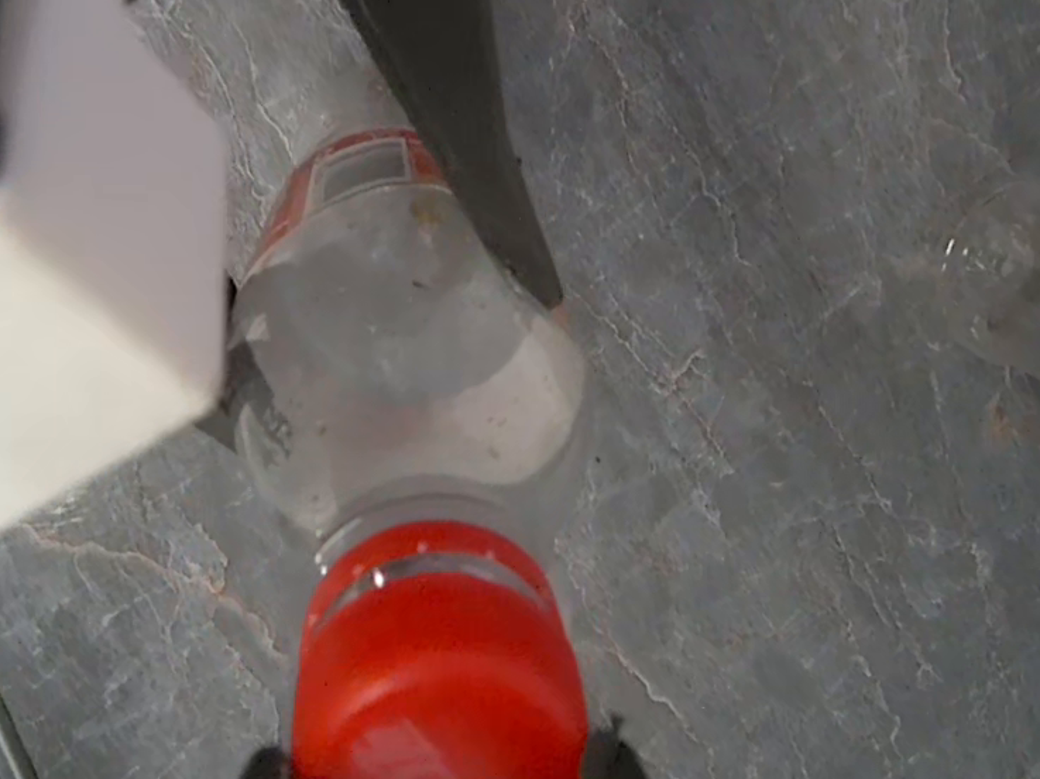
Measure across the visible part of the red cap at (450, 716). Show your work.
Real size: about 2.8 cm
Edge pixels: (295, 703), (587, 728)
Size in pixels = sqrt((587 - 295)^2 + (728 - 703)^2) = 293 px
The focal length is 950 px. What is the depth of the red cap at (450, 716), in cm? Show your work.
Depth = focal length * real size / size in pixels = 950 * 2.8 / 293 = 9.1 cm
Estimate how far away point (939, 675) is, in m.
0.41
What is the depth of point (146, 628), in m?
0.35
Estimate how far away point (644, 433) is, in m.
0.36
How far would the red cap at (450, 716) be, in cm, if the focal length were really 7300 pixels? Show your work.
Depth = focal length * real size / size in pixels = 7300 * 2.8 / 293 = 69.8 cm
